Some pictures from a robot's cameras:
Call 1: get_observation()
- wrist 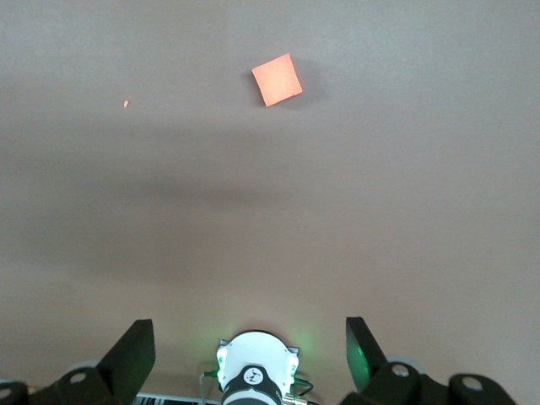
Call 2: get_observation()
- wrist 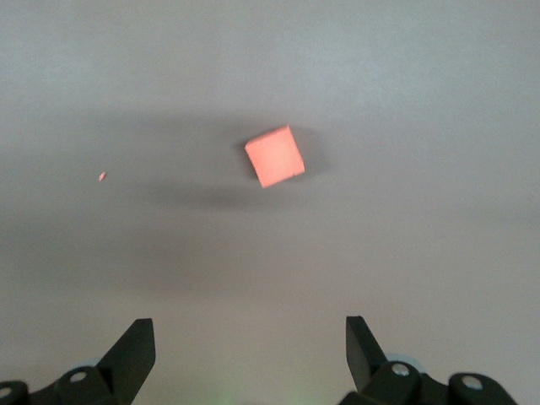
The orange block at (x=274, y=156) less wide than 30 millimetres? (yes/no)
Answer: no
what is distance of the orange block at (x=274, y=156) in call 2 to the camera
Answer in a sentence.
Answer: The camera is 432 millimetres from the orange block at (x=274, y=156) in call 2.
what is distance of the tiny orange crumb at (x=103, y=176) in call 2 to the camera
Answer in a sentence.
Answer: I'd say 501 millimetres.
